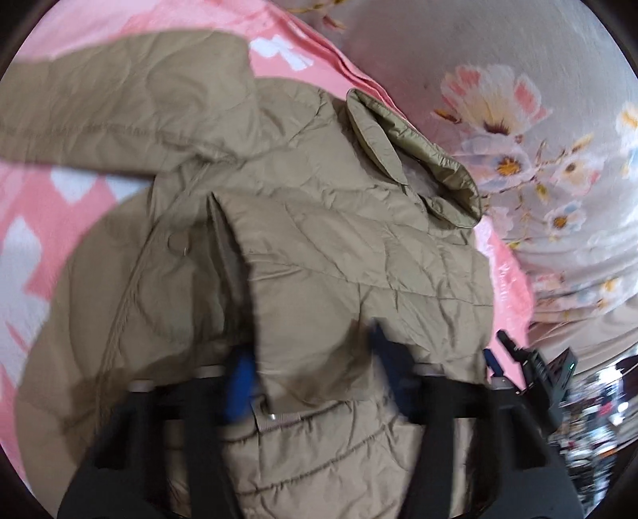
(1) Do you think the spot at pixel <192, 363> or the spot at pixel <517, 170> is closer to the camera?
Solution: The spot at pixel <192, 363>.
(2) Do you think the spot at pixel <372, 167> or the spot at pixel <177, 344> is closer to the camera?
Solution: The spot at pixel <177, 344>.
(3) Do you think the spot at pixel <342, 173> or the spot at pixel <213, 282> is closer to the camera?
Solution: The spot at pixel <213, 282>.
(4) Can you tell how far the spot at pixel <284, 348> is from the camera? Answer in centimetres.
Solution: 10.4 centimeters.
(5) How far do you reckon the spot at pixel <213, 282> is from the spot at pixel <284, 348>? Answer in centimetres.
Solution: 5.1 centimeters.
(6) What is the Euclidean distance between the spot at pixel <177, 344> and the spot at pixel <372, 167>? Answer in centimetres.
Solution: 26.0 centimeters.
